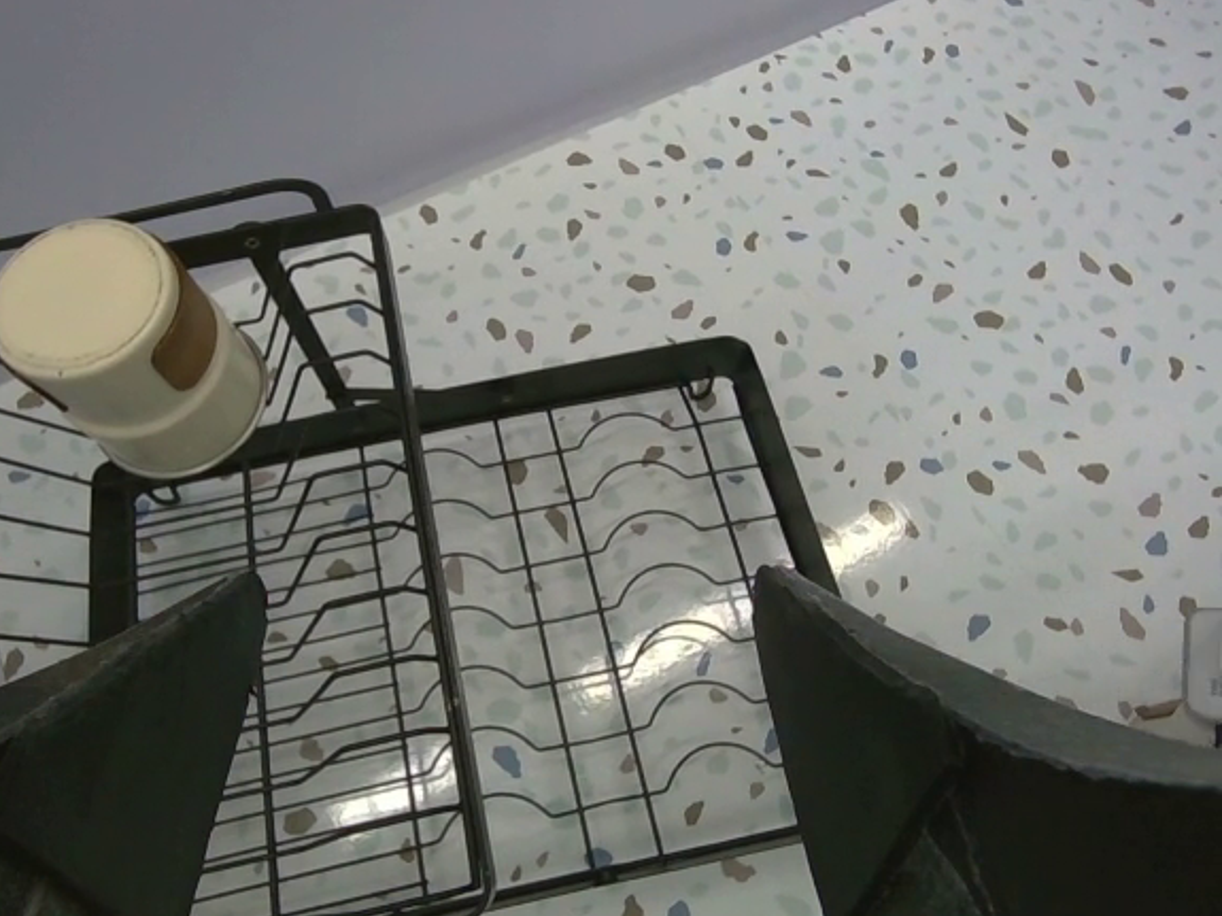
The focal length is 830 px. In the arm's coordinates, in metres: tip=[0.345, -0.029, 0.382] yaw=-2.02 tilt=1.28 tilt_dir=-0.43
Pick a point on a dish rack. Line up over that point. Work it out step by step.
Dish rack: pixel (525, 549)
Spot straight below the gripper: (566, 755)
Error right in the picture ≈ -0.025 m
Error up in the picture ≈ 0.121 m
Picture right, in the arm's axes = (cos(yaw), sin(yaw)) = (cos(-2.02), sin(-2.02)) = (-0.434, -0.901)
Picture up, in the arm's axes = (-sin(yaw), cos(yaw)) = (0.901, -0.434)
Move = error right * picture right + error up * picture up = -0.025 * (-0.434, -0.901) + 0.121 * (0.901, -0.434) = (0.120, -0.030) m
Goal = tip + move = (0.345, -0.029) + (0.120, -0.030) = (0.465, -0.059) m
Length of the move = sqrt(0.120^2 + (-0.030)^2) = 0.124 m
Lined up before moving (within 0.02 m)? 0.124 >= 0.02, so no
